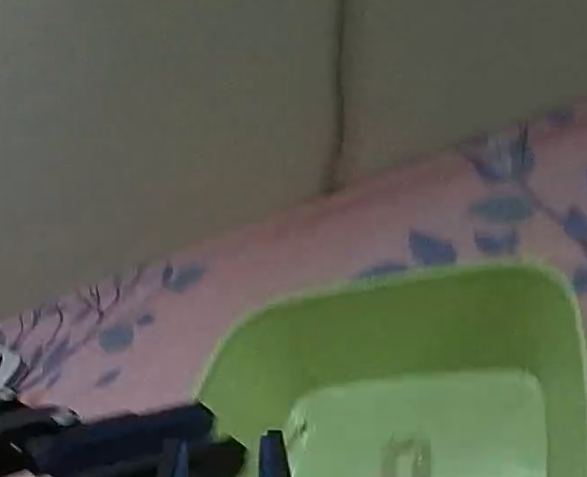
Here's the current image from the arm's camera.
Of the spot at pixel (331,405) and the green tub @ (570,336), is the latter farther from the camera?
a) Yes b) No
b
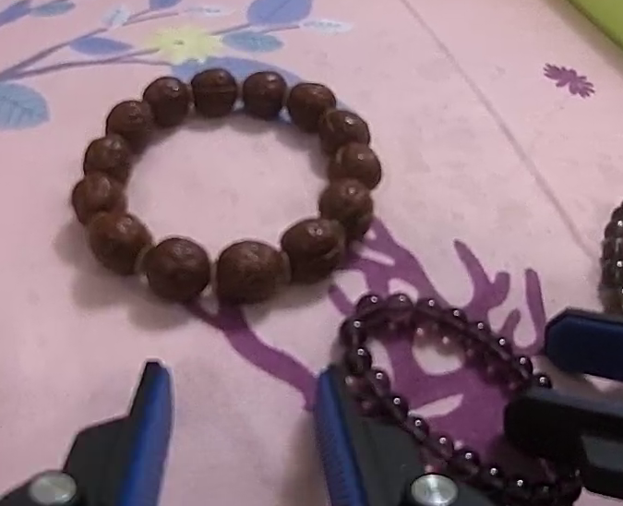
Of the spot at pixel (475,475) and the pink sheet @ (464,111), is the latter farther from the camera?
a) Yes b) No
a
